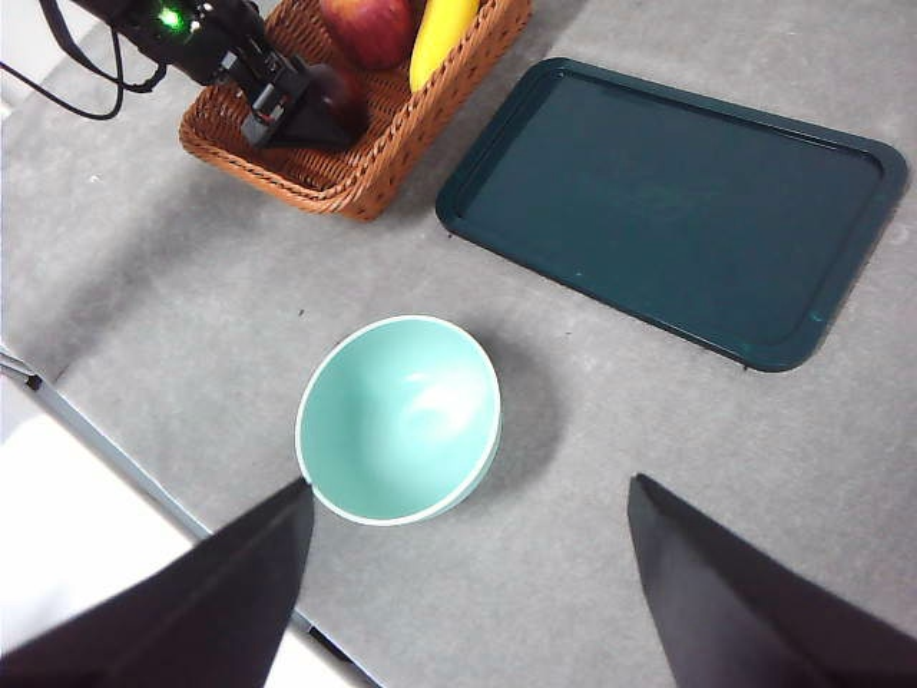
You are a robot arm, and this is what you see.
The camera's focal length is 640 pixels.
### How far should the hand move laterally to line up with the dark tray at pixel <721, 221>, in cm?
right: 15.5 cm

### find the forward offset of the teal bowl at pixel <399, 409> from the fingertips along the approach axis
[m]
0.263 m

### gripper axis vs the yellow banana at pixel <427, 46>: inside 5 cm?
nope

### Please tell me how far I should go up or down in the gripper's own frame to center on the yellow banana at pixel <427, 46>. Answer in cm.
up: 10.2 cm

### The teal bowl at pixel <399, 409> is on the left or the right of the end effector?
left

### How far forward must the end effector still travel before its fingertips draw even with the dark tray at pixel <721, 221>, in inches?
11.7 in

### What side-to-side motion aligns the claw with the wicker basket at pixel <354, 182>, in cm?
left: 7.6 cm

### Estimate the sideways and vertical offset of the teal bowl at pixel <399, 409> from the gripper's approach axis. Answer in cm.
left: 4.5 cm, then down: 11.6 cm

